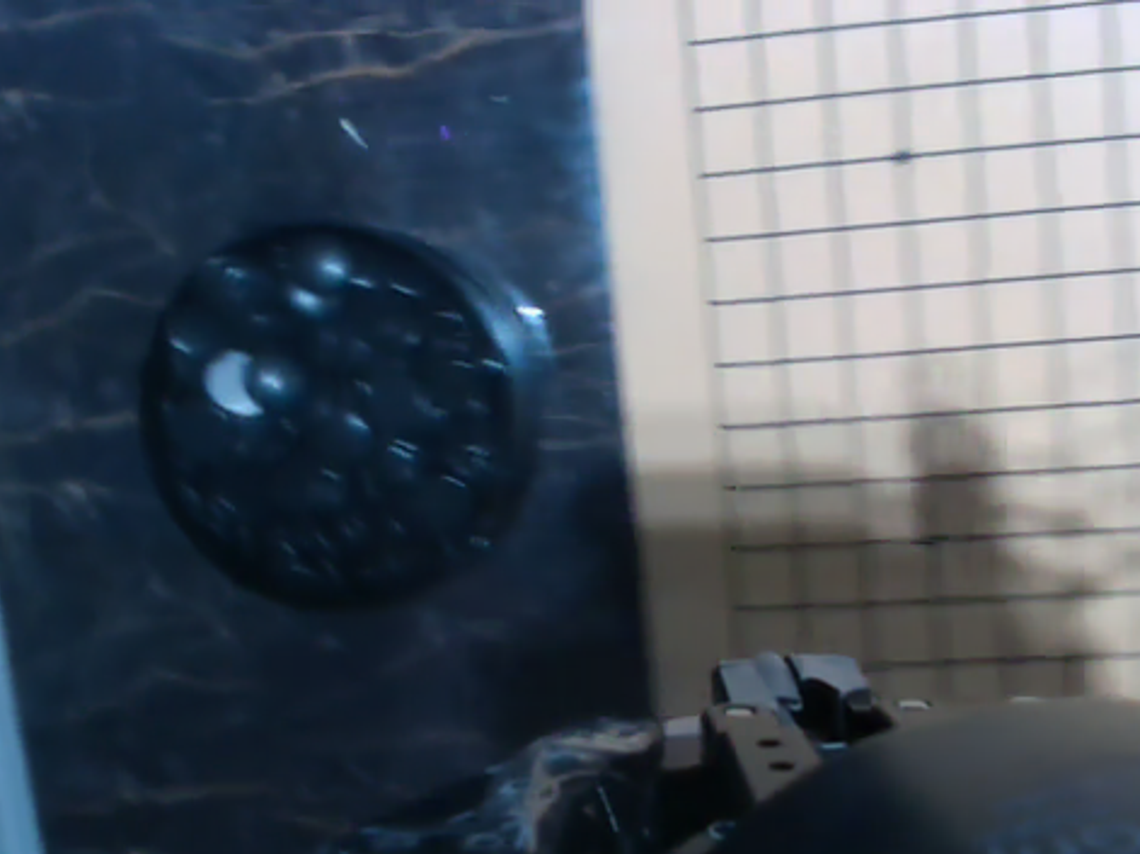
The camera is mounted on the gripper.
Q1. How wide should I open the fingers to get around the black bowl? [millimeters] Leave out the unit.
A1. 132

Q2. Quick one: depth of the black bowl? [millimeters] Leave out the unit.
A2. 371

Q3. Please report the distance between the lens and the board. [millimeters] Leave out the unit.
A3. 390

